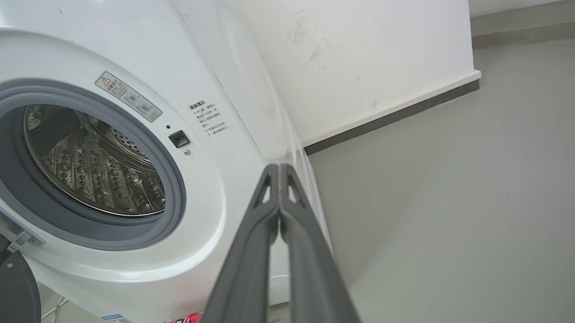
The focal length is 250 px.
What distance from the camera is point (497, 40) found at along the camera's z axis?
1.10 m

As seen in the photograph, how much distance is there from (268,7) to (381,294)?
0.85 meters

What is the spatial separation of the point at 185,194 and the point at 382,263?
0.47m

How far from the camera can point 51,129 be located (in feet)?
1.90

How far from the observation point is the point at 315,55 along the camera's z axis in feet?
2.80

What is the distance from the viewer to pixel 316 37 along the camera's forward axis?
821 mm

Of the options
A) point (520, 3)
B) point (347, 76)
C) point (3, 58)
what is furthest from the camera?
point (520, 3)

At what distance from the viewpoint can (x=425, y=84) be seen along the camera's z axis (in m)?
0.91

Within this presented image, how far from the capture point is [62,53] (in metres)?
0.27

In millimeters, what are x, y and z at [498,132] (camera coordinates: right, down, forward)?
(620, -87, 736)

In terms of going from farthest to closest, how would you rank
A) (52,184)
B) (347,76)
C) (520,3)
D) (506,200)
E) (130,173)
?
(520,3) → (347,76) → (130,173) → (506,200) → (52,184)

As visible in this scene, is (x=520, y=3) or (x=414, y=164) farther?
(x=520, y=3)

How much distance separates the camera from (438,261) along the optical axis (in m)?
0.54

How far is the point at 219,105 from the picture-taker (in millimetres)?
301

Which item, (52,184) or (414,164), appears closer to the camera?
(52,184)

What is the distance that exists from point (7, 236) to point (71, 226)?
0.11 meters

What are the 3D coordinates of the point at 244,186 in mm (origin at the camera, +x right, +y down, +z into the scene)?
(-65, 39, 374)

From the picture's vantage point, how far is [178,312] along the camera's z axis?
588 mm

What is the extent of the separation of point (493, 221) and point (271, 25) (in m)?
0.81

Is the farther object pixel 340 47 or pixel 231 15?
pixel 340 47

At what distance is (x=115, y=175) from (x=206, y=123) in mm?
595

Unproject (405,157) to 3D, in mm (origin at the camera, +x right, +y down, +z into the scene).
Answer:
(387, -15, 825)

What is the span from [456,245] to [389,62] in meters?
0.62
